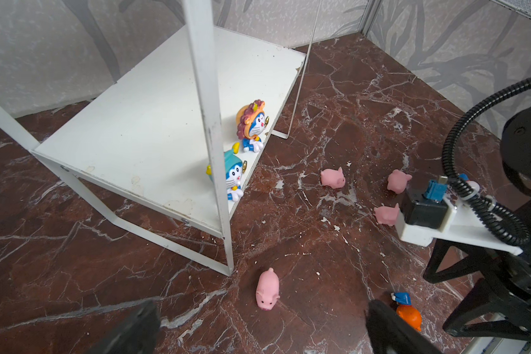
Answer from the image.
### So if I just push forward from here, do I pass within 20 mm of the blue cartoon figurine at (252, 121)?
No.

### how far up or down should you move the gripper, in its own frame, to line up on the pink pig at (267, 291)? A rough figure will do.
Down by 6 in.

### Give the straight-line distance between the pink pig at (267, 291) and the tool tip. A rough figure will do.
8 in.

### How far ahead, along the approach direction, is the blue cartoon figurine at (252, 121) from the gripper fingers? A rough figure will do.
5 in.

